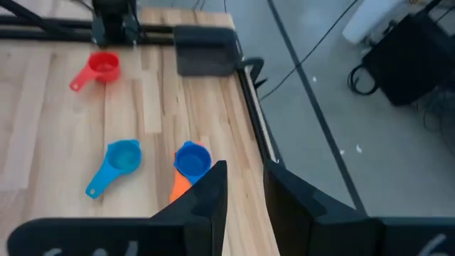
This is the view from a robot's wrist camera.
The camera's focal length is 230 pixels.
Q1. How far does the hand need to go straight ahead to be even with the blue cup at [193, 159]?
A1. 37.7 cm

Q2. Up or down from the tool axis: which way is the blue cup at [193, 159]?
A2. down

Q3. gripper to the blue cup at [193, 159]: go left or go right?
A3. left

